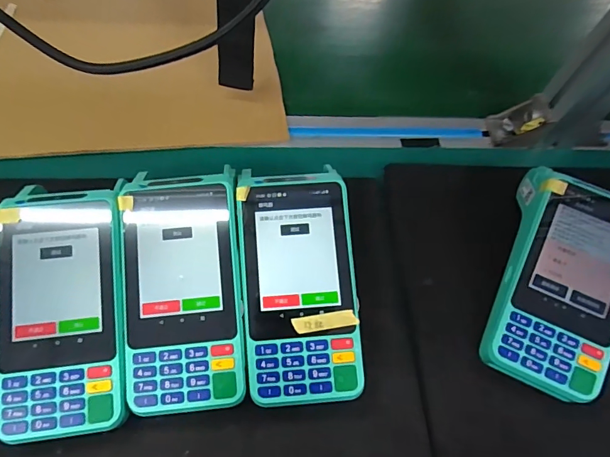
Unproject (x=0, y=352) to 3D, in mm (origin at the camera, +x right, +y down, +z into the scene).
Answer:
(-184, 75, 242)

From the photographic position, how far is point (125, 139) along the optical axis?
37.8cm

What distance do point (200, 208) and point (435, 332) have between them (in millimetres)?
191

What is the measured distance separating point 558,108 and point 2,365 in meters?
0.480

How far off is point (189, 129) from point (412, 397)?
11.75 inches

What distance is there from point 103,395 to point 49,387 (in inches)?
1.25

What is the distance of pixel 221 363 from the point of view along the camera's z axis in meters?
0.255

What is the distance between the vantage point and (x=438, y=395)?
290mm

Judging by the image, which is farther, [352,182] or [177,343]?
[352,182]

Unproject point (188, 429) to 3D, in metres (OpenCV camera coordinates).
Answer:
(-0.075, 0.129, 0.264)

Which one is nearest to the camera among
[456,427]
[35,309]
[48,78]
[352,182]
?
[35,309]

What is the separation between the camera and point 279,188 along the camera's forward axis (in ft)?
0.935

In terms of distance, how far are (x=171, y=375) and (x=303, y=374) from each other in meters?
0.082

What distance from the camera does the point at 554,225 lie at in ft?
1.014

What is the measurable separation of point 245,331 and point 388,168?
202 mm

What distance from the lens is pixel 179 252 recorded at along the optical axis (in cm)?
26.9

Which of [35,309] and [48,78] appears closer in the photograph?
[35,309]

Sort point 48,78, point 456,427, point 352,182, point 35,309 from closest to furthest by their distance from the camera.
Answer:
point 35,309, point 456,427, point 352,182, point 48,78

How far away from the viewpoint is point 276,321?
0.267 m

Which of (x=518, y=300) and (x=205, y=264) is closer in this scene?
(x=205, y=264)

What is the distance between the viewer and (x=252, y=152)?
37.6 cm

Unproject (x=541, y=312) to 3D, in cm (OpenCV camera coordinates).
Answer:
(16.3, 5.8, 29.6)

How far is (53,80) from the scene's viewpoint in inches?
15.83
